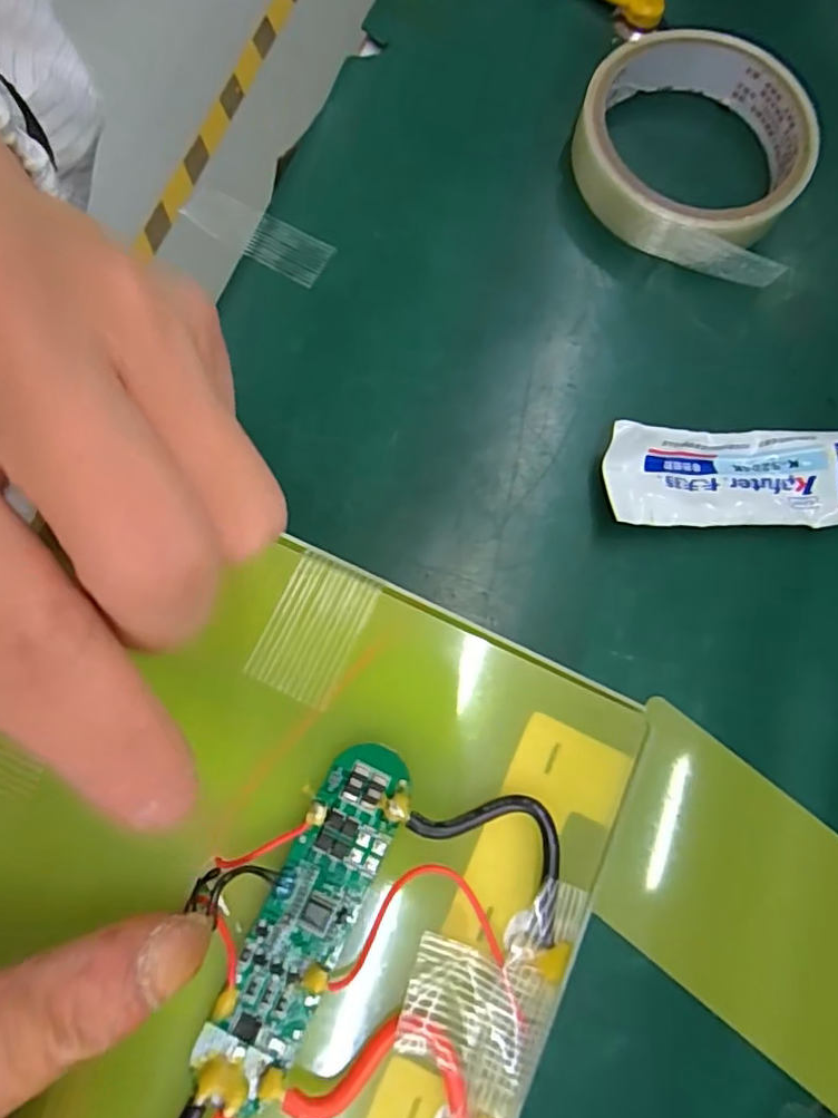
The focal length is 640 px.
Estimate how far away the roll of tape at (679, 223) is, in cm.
25.5
